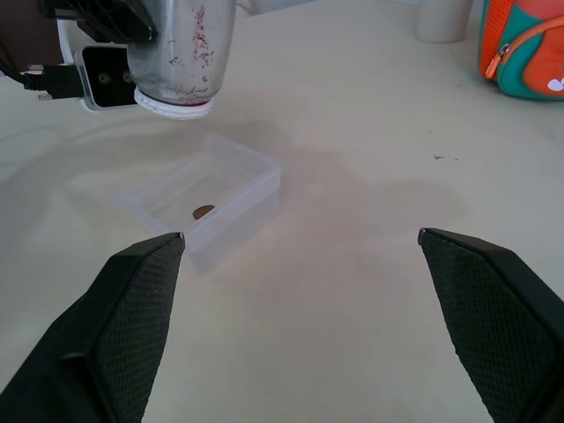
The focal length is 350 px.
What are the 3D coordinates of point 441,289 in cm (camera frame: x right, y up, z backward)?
(4.3, -2.1, -9.2)

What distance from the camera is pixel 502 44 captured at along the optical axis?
1.259ft

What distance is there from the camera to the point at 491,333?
0.231 feet

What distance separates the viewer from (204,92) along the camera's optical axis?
0.20 meters

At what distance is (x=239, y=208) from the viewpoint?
26.0cm

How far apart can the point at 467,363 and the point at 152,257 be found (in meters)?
0.08

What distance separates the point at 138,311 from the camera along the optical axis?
0.07 m

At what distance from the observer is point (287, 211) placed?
29.5 cm

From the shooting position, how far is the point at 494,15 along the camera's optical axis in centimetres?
38.1

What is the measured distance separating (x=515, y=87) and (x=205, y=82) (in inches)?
14.27

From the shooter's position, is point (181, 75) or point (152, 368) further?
point (181, 75)

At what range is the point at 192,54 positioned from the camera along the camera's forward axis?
18.5cm

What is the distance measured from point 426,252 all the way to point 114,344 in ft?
0.27

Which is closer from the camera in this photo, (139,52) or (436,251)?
(436,251)

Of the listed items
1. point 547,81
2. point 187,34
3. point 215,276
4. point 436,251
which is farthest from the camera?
point 547,81

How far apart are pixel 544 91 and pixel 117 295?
45.7cm

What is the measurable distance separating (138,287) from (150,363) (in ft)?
0.06

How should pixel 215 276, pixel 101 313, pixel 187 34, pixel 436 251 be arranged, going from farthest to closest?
pixel 215 276
pixel 187 34
pixel 436 251
pixel 101 313

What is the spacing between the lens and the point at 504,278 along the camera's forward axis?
2.66 inches

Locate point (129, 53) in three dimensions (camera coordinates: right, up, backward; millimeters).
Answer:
(-82, 87, -192)

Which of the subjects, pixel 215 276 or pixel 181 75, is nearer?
pixel 181 75

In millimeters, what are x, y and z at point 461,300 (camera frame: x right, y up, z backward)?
(43, -21, -81)

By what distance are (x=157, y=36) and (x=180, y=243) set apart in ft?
0.42
